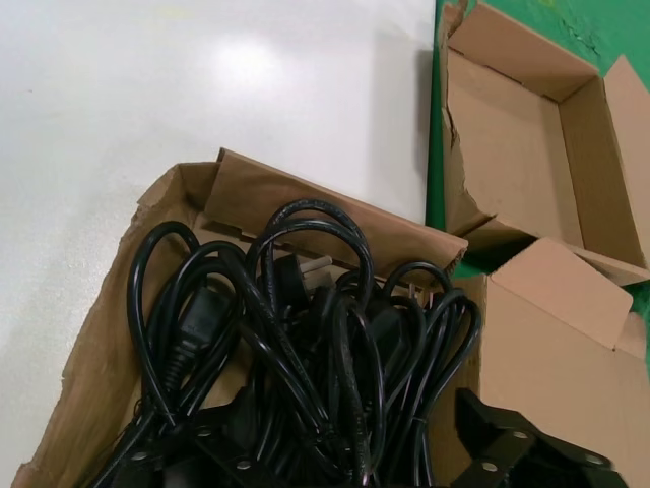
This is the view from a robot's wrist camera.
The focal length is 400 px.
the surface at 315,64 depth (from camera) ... 0.358 metres
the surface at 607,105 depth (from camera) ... 0.420 metres
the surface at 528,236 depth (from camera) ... 0.298 metres
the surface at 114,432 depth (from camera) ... 0.206 metres
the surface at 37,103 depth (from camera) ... 0.258 metres
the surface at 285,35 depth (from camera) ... 0.359 metres
